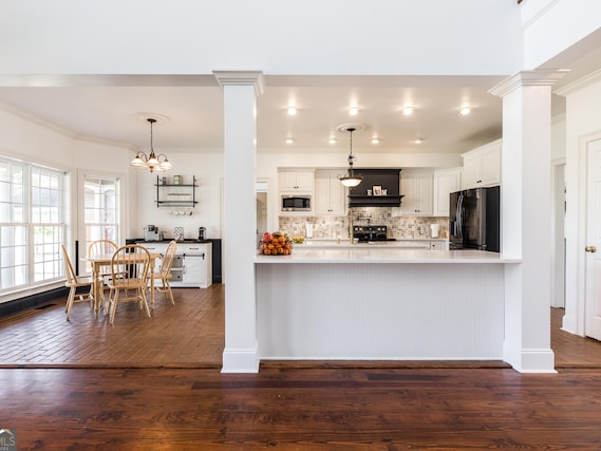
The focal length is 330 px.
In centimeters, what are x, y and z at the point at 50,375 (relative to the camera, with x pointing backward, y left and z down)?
(-249, 194, 116)

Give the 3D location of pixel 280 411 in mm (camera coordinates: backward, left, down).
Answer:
(-2084, 129, 1169)

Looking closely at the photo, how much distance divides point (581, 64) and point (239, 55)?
3075 mm

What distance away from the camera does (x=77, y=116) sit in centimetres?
437

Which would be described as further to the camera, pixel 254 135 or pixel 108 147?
pixel 108 147

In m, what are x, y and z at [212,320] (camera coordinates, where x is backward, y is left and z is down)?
(-3.92, 1.05, 1.13)

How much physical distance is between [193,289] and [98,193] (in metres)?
2.37

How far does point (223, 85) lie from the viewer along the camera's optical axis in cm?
257

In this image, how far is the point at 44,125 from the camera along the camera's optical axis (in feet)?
15.2

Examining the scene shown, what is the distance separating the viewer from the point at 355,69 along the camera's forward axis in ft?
8.52

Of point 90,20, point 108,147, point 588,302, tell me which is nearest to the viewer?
point 90,20

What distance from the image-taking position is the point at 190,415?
2.02m

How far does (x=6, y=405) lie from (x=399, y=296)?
9.53 ft

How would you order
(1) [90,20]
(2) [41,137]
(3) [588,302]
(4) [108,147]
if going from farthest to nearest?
(4) [108,147] → (2) [41,137] → (3) [588,302] → (1) [90,20]

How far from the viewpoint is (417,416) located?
2057mm

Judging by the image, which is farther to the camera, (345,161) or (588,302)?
(345,161)

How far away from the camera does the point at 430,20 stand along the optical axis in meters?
2.60

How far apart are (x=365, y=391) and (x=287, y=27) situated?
2.75 m

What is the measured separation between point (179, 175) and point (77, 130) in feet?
5.90

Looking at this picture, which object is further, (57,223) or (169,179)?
(169,179)

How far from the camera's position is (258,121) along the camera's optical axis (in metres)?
4.58

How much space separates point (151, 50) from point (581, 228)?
14.3 ft

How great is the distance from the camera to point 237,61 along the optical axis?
2.56 m
